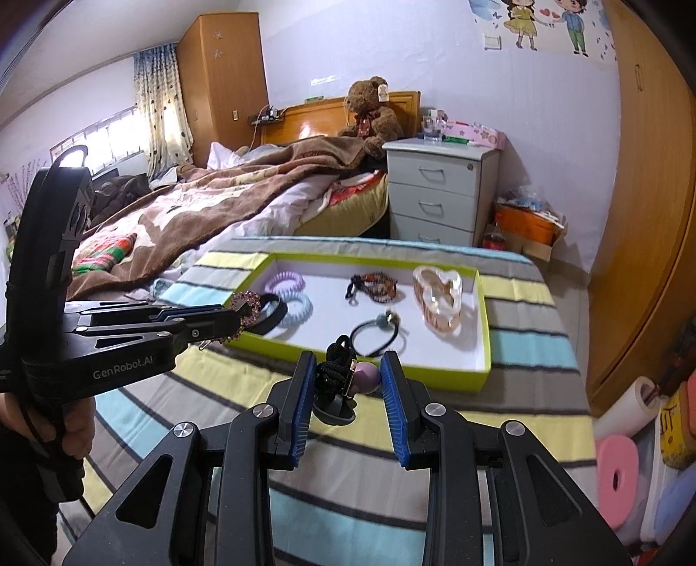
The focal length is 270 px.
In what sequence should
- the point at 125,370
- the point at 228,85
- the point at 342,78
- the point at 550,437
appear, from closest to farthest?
the point at 125,370
the point at 550,437
the point at 342,78
the point at 228,85

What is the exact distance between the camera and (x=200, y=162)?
210.2 centimetres

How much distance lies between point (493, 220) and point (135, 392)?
1.31 metres

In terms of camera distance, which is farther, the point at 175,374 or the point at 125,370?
the point at 175,374

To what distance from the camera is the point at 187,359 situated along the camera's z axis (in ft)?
0.86

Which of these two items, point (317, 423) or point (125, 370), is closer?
point (125, 370)

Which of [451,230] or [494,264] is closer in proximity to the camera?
[494,264]

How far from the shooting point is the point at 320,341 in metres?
0.27

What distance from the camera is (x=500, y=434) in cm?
6.4

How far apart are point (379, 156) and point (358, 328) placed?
39.59 inches

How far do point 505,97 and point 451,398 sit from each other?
1383mm

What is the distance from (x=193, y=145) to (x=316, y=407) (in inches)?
114.57

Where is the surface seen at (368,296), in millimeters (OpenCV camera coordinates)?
(27, 5, 322)

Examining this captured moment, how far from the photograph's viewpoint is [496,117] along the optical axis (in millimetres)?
942

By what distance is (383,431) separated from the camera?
0.19 metres

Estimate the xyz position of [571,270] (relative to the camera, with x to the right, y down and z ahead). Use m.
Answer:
(1.184, -0.115, 1.033)

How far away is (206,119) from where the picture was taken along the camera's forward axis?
5.515 ft

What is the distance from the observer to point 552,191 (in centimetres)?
94.0

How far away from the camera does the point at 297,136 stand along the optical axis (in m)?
1.77

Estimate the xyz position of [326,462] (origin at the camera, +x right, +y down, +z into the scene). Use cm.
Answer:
(-1.5, 12.9, 17.4)

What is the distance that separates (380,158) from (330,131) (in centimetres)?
75.1

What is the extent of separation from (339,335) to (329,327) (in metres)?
0.02

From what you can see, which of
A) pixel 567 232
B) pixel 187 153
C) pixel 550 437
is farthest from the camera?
pixel 187 153
